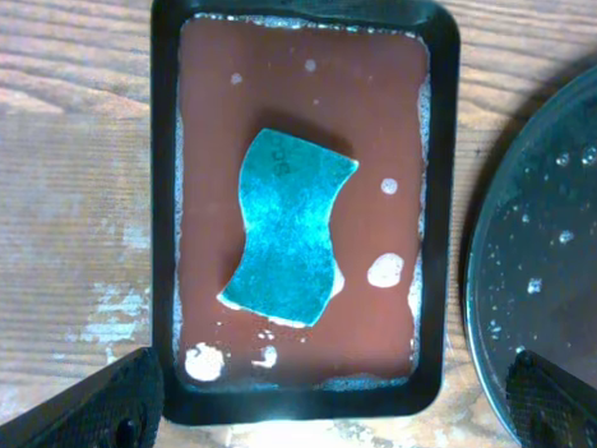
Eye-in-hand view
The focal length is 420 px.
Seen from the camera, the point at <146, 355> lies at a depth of 9.2 cm.
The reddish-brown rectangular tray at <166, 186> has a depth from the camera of 27.9 cm.
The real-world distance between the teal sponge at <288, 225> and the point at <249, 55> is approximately 11.8 cm.
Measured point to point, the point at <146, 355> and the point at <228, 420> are 22.3 cm apart.
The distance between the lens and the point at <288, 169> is 26.1 cm.
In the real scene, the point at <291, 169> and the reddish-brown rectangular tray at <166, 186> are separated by 8.4 cm, point to point.
